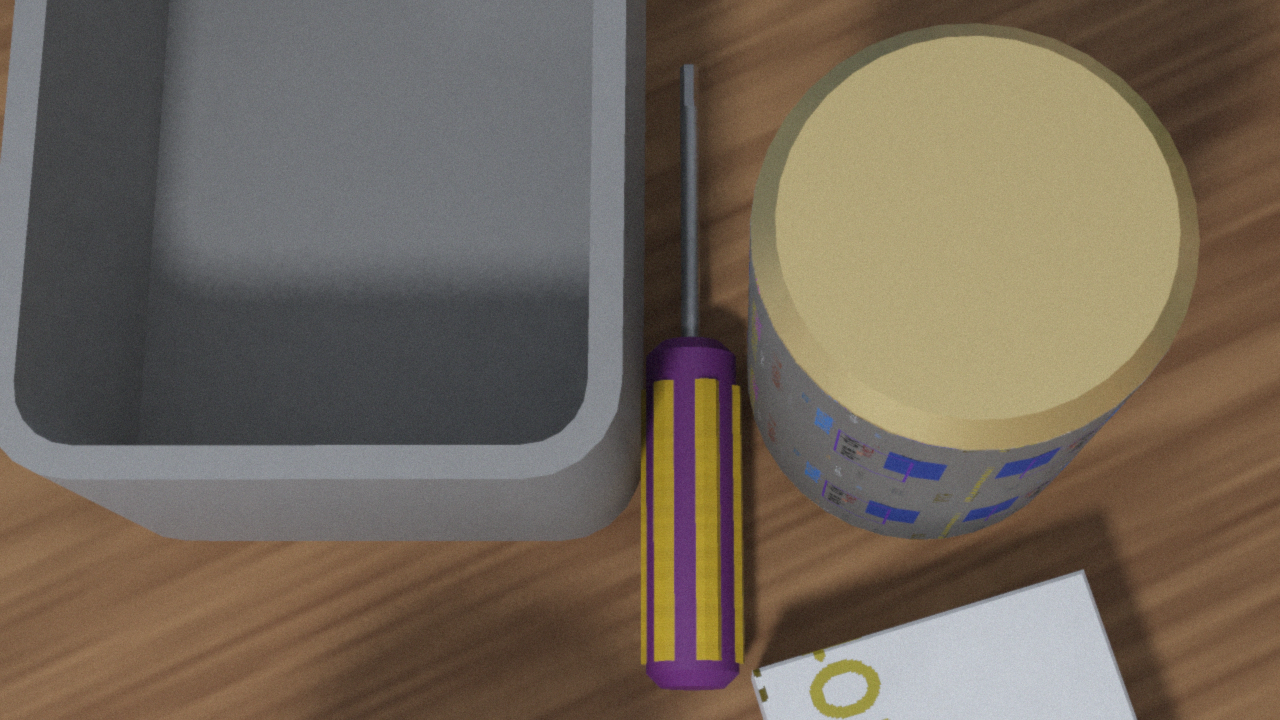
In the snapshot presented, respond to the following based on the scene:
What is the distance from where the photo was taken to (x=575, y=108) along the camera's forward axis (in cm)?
43.6

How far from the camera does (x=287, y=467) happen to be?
34.3 cm

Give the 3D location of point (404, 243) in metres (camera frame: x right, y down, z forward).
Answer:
(-0.053, -0.026, 0.430)

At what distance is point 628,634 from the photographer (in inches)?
16.15

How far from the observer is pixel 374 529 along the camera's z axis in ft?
1.316

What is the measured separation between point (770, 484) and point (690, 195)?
2.58 inches

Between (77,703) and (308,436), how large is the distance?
7.5 centimetres

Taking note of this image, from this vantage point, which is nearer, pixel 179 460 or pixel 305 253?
pixel 179 460

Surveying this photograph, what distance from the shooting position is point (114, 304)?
40.7 cm

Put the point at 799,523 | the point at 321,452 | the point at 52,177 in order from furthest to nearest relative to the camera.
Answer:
the point at 799,523 > the point at 52,177 > the point at 321,452

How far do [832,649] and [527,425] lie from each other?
3.38 inches

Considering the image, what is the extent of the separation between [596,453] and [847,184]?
2.75 inches

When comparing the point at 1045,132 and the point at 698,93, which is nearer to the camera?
the point at 1045,132

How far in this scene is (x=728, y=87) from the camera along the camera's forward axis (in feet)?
1.438

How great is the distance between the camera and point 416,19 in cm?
44.3

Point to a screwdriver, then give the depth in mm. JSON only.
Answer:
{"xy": [691, 475], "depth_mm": 397}

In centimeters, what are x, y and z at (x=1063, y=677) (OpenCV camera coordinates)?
(8.3, 6.2, 37.6)

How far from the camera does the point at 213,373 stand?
425 millimetres
